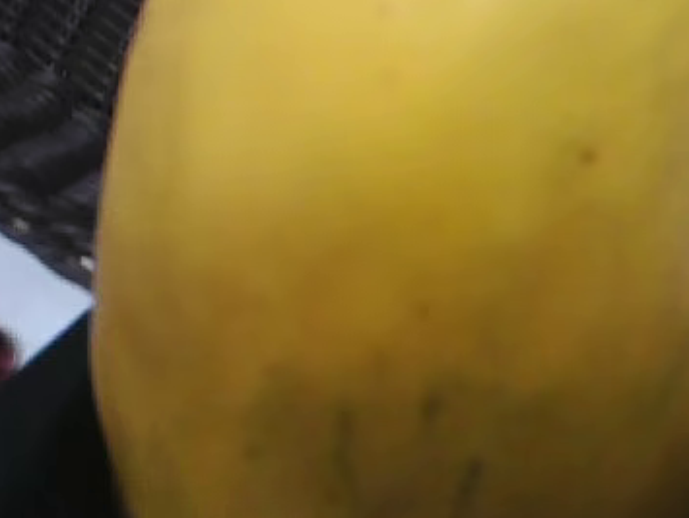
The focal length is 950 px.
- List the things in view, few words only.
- Yellow fruit-like object, dark ridged surface, black area, pale patch, small reddish bit
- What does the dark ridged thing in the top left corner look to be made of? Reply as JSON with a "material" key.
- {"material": "woven material, possibly plastic or wicker"}
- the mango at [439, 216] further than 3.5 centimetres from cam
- Yes.
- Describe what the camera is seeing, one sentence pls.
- A blurry close-up of a smooth yellow object, likely a fruit such as a mango, with dark marks near the bottom and a dark ridged surface behind it at the top left.
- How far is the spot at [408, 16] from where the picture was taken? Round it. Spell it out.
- Six centimetres.
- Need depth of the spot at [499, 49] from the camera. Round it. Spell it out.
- Six centimetres.
